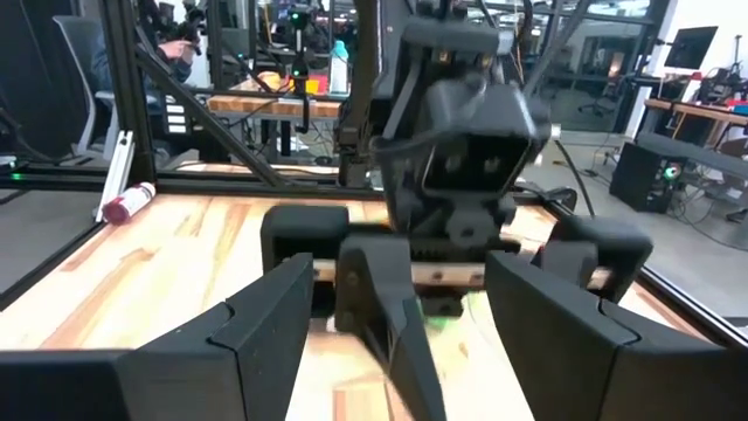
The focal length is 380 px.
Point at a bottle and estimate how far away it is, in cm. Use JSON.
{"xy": [120, 209], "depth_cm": 53.4}
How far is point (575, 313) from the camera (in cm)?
6.8
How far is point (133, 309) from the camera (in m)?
0.385
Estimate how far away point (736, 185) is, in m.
2.859
